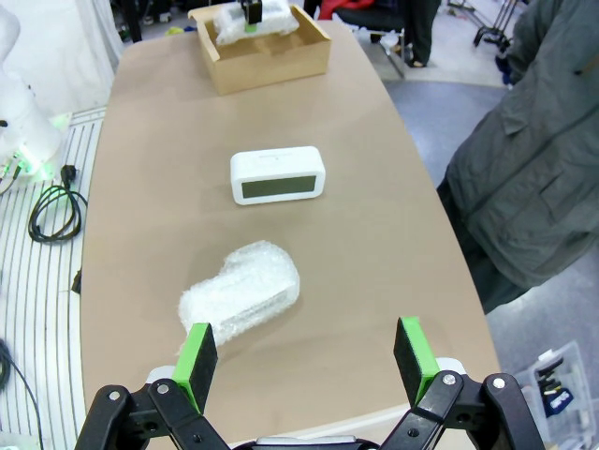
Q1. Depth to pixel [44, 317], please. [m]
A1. It's about 0.534 m away.

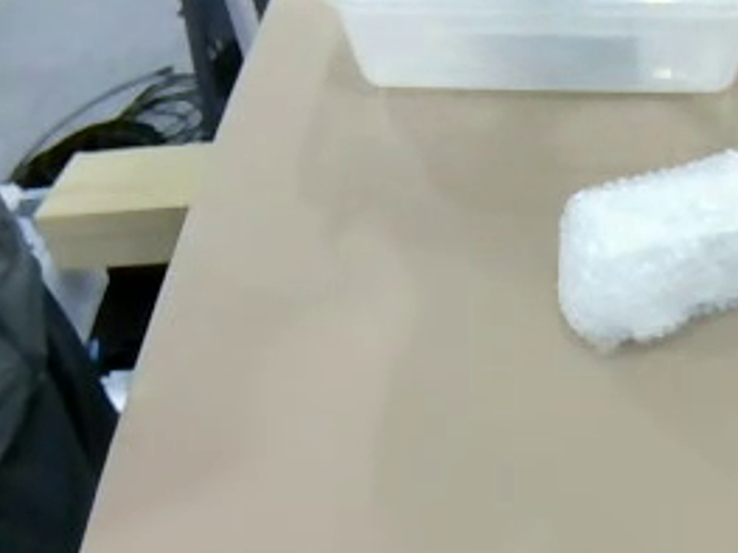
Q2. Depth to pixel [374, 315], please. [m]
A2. It's about 0.660 m away.

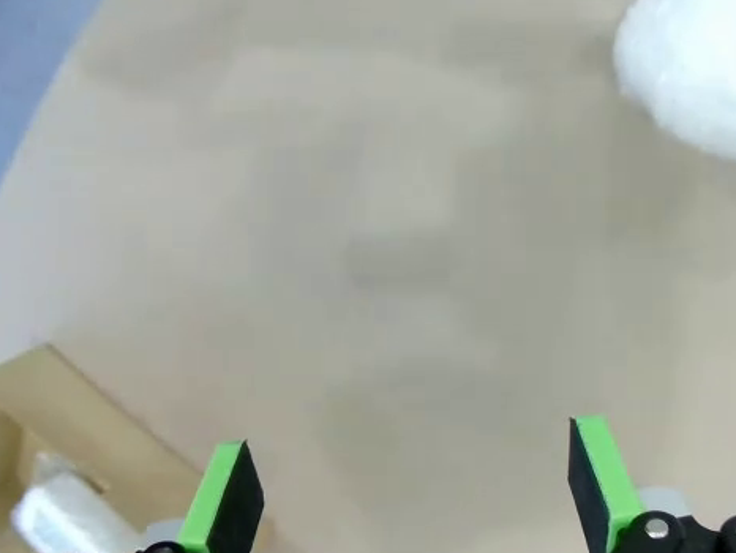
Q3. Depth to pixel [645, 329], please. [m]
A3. It's about 0.297 m away.

